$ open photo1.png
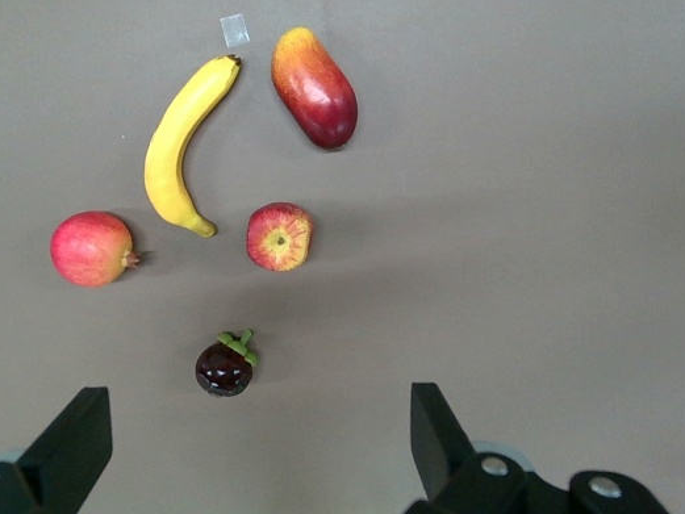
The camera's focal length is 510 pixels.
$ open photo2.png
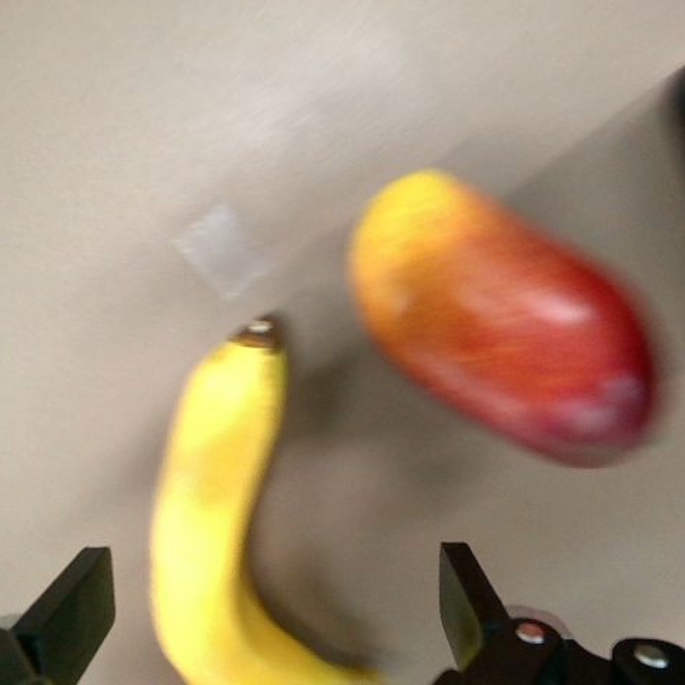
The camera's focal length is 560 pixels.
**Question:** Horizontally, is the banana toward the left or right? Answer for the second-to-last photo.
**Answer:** Left

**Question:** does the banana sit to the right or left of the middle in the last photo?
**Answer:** Left

